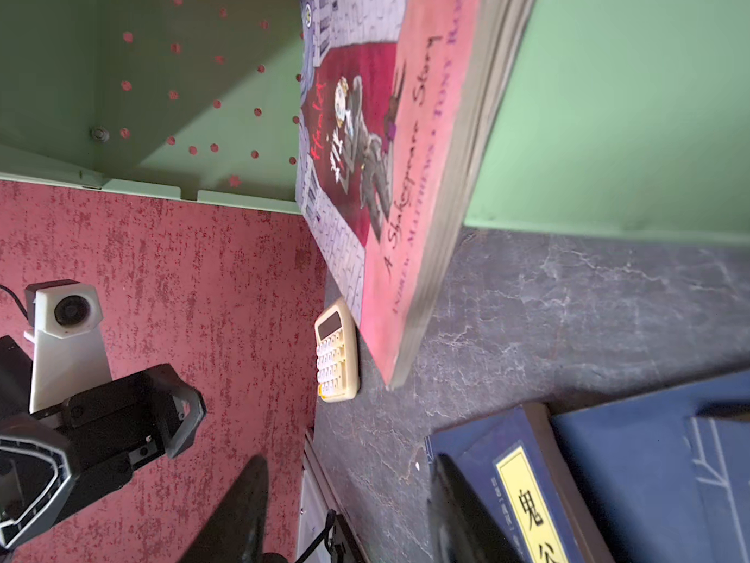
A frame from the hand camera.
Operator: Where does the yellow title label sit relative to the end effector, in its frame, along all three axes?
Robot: Right 9.6 centimeters; down 10.1 centimeters; forward 5.0 centimeters
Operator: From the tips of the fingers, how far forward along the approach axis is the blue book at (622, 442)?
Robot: 5.3 centimeters
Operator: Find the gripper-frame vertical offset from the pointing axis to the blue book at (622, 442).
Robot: Down 4.9 centimeters
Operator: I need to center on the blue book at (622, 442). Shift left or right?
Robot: Right
